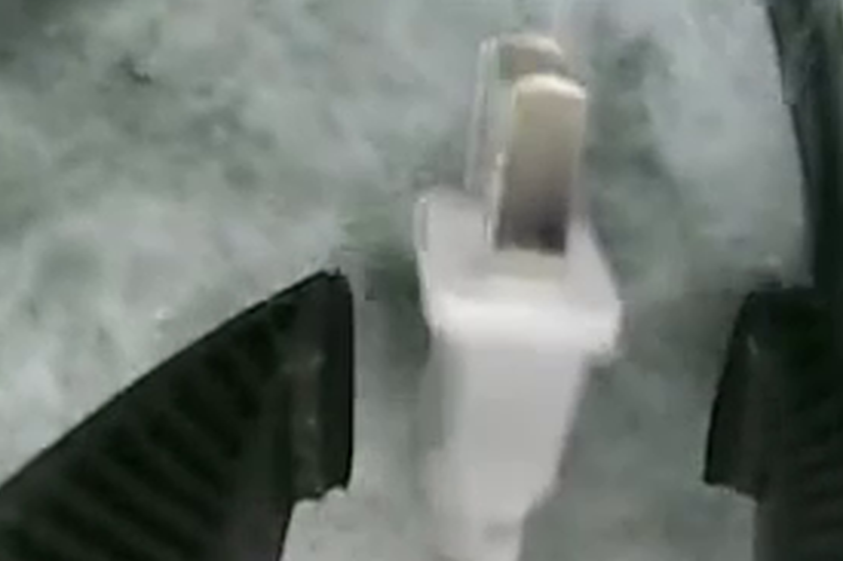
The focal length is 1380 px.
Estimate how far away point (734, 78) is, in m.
0.120
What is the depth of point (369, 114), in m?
0.122
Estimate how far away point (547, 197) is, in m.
0.119
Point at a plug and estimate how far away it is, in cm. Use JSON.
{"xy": [513, 262], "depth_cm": 12.1}
